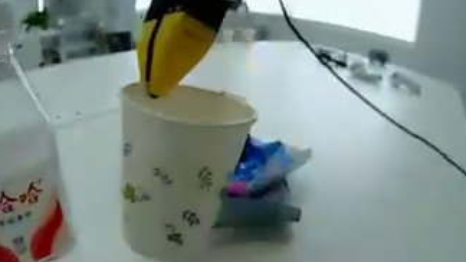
The width across the paper cup at column 184, row 136 works out to 5.7 centimeters.
The span of the paper cup at column 184, row 136 along its longest direction is 9.6 centimeters.
